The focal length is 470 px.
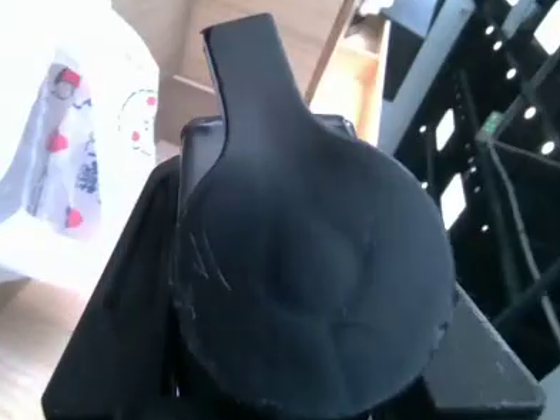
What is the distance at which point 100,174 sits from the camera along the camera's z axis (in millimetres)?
388

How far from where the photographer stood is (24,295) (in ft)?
1.837

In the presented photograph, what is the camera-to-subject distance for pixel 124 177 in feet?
1.345

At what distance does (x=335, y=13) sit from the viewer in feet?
2.480

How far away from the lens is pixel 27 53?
0.309 metres

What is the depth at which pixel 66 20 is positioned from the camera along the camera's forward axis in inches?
12.42

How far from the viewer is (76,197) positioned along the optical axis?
406 mm

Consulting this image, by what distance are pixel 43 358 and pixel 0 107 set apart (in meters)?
0.336

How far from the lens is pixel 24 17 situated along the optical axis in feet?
1.029

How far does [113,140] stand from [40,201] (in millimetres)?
98

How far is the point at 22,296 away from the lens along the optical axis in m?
0.557

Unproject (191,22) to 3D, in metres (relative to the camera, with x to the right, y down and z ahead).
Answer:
(-0.149, -0.316, 0.758)

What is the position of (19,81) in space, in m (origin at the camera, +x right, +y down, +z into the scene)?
(-0.185, -0.091, 0.305)

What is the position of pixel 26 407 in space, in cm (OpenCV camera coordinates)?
(-27.5, 21.6, 47.4)
